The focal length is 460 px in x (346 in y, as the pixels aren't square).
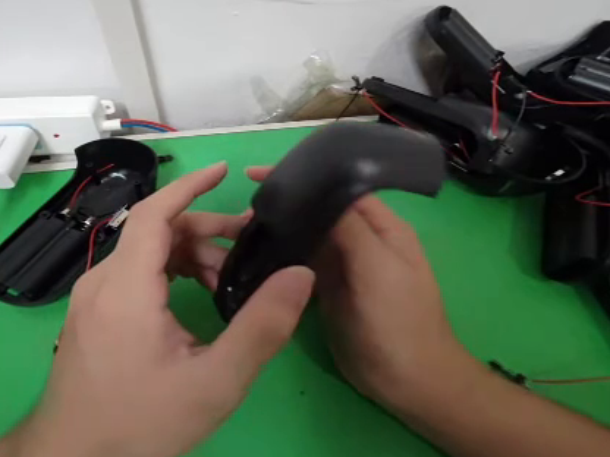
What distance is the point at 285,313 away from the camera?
0.626 feet

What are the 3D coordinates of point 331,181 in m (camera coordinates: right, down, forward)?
(0.011, -0.024, 0.186)

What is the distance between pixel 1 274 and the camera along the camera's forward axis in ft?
0.853

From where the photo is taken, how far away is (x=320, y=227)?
0.193 m

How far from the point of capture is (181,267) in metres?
0.250

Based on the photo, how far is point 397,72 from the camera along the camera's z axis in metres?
0.386

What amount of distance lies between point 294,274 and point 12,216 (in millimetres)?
232

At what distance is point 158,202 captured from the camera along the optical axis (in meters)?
0.189

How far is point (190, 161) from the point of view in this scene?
0.344m

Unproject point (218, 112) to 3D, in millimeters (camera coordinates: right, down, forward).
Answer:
(-75, -133, 390)

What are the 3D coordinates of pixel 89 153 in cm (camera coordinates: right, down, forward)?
(-14.2, -6.1, 28.7)

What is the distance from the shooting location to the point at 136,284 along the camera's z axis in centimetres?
18.1

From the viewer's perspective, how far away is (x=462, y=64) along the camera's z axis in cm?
31.7
